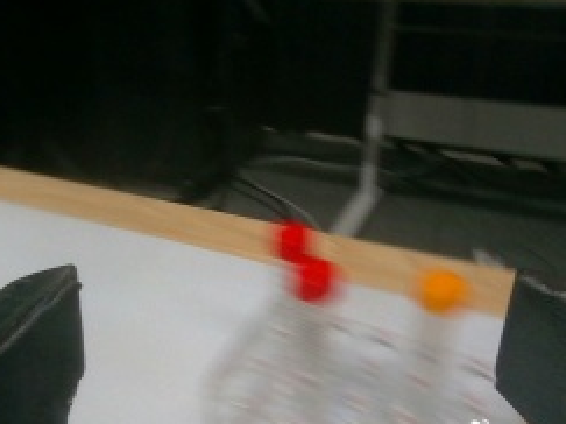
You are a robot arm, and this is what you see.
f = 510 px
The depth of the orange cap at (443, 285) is 8 inches.
